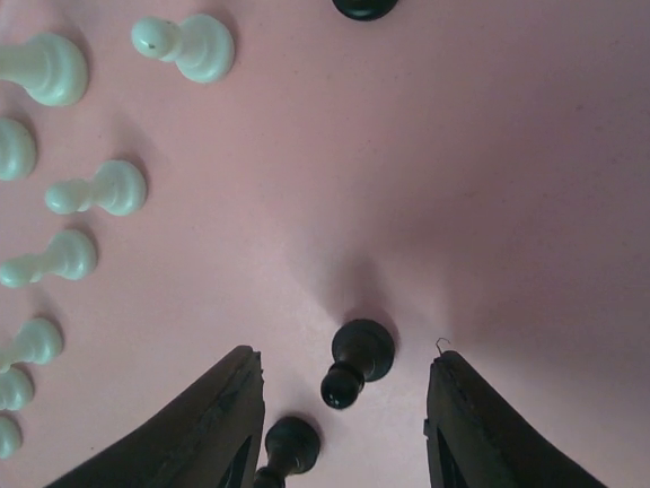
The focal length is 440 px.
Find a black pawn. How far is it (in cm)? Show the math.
Location: (362, 346)
Edges: (331, 342), (371, 381)
Span in pixels = √((371 − 331)² + (381 − 342)²) = 56 px
True span ≈ 1.3 cm
Depth = focal length × true span ÷ span in pixels = 440 × 1.3 ÷ 56 = 10.2 cm
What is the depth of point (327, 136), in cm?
10.4
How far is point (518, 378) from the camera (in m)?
0.101
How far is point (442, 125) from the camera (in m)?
0.095
